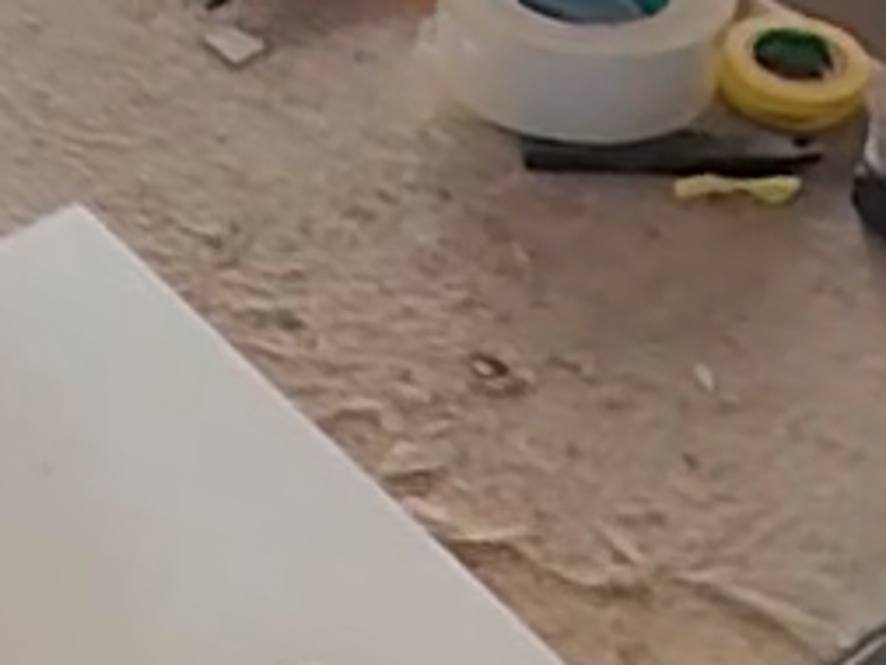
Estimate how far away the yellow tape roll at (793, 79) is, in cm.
86.2
